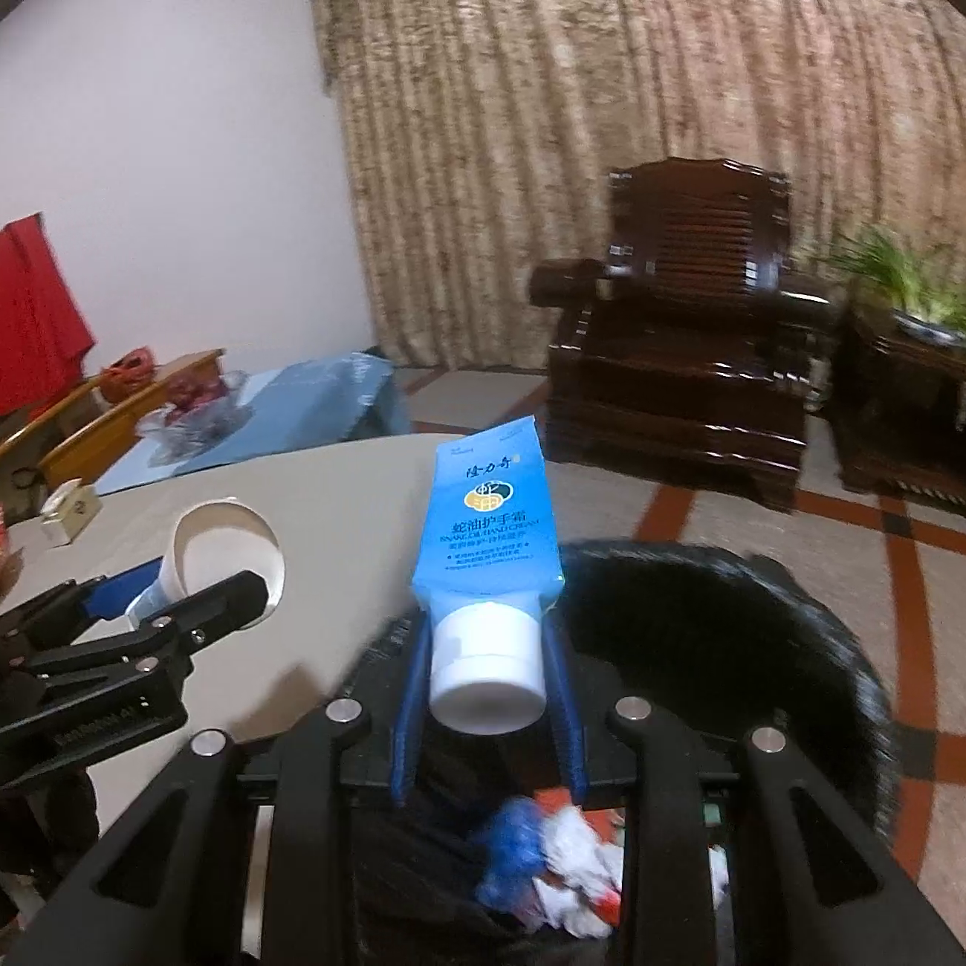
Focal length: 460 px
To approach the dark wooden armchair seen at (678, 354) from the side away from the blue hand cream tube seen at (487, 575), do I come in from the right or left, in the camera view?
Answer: Right.
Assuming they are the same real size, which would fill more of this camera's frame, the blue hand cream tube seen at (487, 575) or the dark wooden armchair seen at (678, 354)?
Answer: The blue hand cream tube.
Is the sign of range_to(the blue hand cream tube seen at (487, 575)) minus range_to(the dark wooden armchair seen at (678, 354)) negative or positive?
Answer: Negative.
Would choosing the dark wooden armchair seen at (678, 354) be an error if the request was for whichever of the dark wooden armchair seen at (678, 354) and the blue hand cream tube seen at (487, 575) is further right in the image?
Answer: No.
